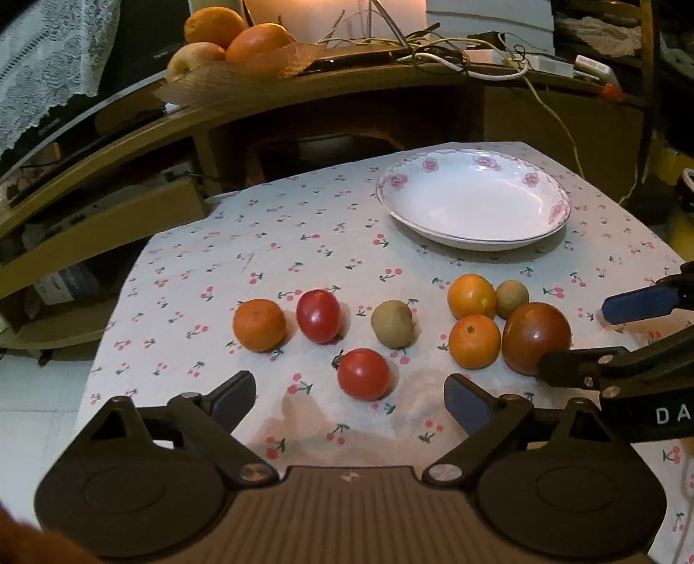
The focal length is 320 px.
Question: Let me know the depth of the spot at pixel (387,121).
[A] 441 mm
[B] 229 mm
Answer: A

Question: Which is farther from the spot the photo was taken from, the kiwi located at (391,323) or the cherry-print tablecloth located at (304,234)?
[A] the cherry-print tablecloth
[B] the kiwi
Answer: A

Question: Distance of the small red tomato located at (363,374) from the lens?
[A] 165 mm
[B] 94 mm
Answer: A

Question: i need the depth for the fruit bowl located at (243,65)
[A] 521 mm
[B] 997 mm
[C] 272 mm
Answer: C

Question: What depth would a depth sensor at the camera report for the spot at pixel (541,262)?
[A] 228 mm
[B] 106 mm
Answer: A

Question: Which is more close to camera, the spot at pixel (293,64) or the spot at pixel (515,286)?
[A] the spot at pixel (293,64)
[B] the spot at pixel (515,286)
Answer: B

Question: Between the spot at pixel (185,198) and the spot at pixel (138,247), which is at greater depth?
[A] the spot at pixel (138,247)
[B] the spot at pixel (185,198)
Answer: A

Question: Give the depth of the spot at pixel (212,259) relative to the camera.
[A] 630 mm
[B] 298 mm
Answer: B

